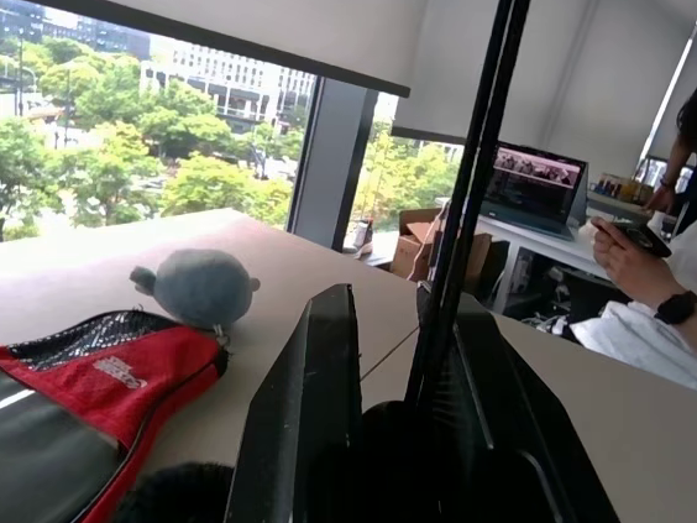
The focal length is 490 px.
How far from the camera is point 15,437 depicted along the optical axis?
25.3 cm

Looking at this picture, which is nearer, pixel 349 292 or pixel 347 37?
pixel 349 292

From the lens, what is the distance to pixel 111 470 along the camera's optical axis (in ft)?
0.819

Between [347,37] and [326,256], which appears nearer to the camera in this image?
[326,256]

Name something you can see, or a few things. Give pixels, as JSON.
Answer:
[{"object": "thin drawstring cord", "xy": [472, 168]}, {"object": "person", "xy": [685, 266]}]

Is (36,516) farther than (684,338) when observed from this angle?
No

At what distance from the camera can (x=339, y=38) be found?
0.889 meters

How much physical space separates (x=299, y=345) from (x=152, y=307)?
38.1 cm

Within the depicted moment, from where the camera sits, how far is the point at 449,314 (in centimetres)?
7.4

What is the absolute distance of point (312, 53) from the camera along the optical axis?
0.859m

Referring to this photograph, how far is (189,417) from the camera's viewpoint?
0.319 metres

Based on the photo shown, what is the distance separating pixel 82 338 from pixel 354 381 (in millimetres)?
335

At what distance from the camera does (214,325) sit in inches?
15.94

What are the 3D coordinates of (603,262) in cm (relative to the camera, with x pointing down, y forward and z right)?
(0.2, 83.6, 43.3)

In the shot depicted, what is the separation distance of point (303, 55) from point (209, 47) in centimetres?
18.3

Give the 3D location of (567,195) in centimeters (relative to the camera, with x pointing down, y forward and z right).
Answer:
(-13.7, 102.0, 45.4)

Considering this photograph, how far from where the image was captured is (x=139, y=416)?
28.2 cm

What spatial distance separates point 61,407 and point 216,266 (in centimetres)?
15.9
